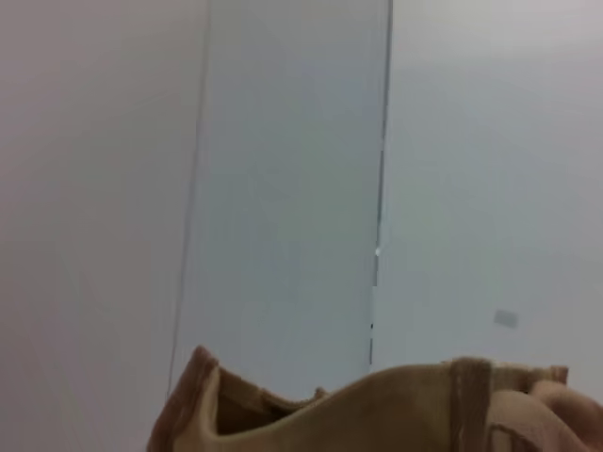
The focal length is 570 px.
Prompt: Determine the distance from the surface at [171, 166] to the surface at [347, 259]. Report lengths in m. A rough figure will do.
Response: ~0.35 m

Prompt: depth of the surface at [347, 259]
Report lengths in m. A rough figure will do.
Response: ~0.85 m

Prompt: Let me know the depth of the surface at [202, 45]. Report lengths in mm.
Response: ~631 mm

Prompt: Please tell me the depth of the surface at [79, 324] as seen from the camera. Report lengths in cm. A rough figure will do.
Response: ~49 cm

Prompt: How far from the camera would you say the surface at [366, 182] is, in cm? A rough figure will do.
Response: ~91 cm

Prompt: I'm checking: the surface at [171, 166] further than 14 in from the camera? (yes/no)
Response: Yes

